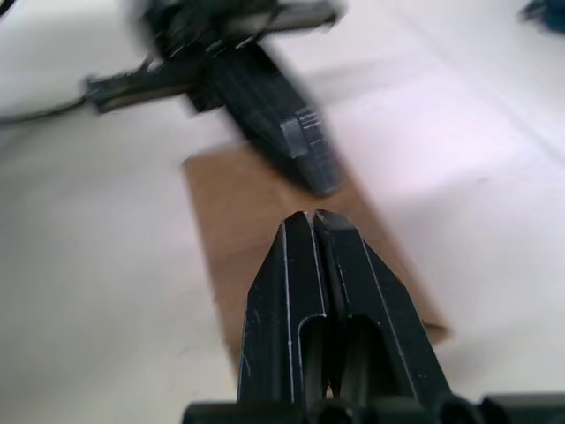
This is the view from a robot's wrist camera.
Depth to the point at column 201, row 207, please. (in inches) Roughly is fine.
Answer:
5
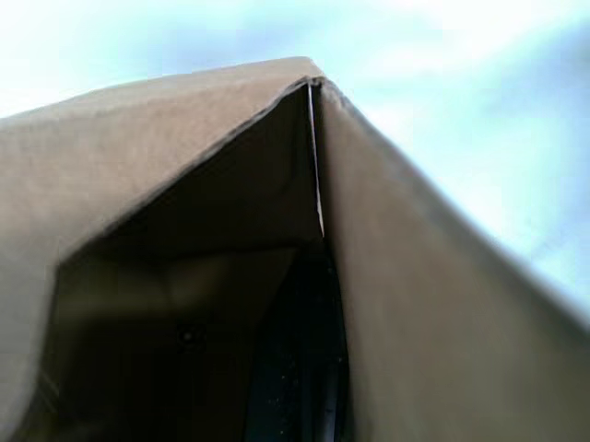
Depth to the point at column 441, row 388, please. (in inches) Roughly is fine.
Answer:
2
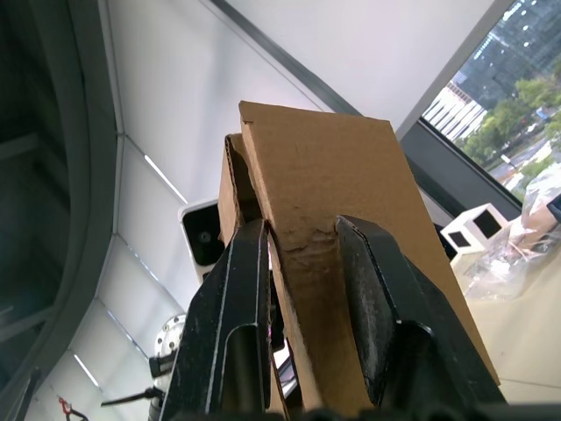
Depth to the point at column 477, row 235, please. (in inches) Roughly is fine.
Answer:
23
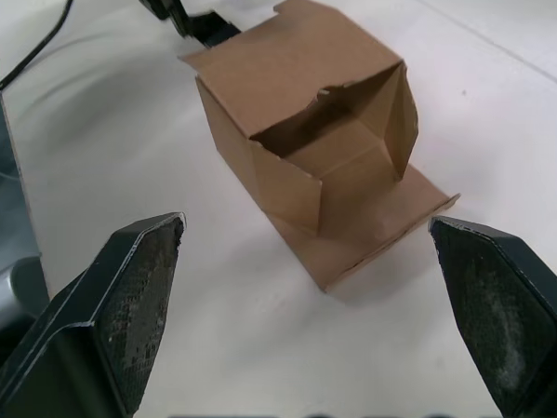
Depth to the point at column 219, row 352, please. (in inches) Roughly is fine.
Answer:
7
